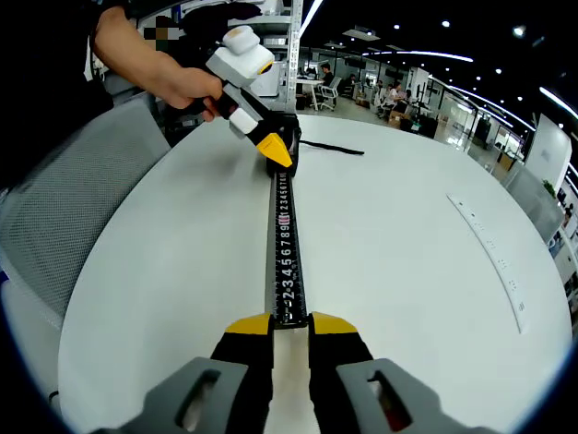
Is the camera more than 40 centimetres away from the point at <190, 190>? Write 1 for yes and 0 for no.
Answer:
0
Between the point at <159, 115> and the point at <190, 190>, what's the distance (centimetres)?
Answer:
122.6 centimetres
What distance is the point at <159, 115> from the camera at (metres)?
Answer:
0.984 metres
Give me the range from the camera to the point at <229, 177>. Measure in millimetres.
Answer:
280 millimetres
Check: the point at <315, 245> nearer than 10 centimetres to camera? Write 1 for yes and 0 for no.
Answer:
0
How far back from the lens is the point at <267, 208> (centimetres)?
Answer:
23.3 centimetres
